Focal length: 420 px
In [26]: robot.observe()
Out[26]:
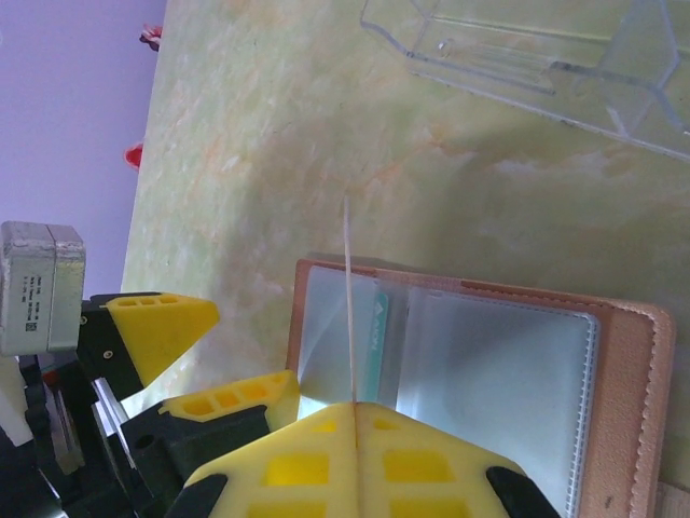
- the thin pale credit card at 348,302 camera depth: 18.3 centimeters.
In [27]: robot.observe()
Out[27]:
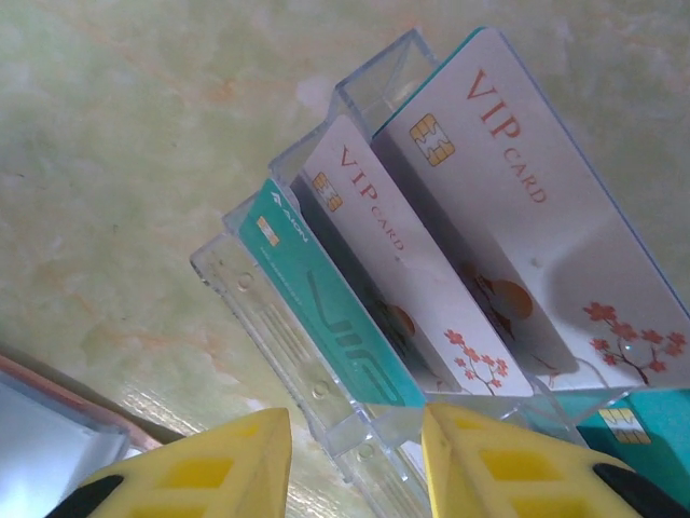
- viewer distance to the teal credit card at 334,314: 14.2 centimeters.
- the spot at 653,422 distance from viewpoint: 10.2 centimeters.
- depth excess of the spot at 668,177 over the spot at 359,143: 9.0 centimeters.
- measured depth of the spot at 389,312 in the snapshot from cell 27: 13.5 centimeters.
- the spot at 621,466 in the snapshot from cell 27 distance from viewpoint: 6.3 centimeters.
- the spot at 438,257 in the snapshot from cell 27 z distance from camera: 10.5 centimeters.
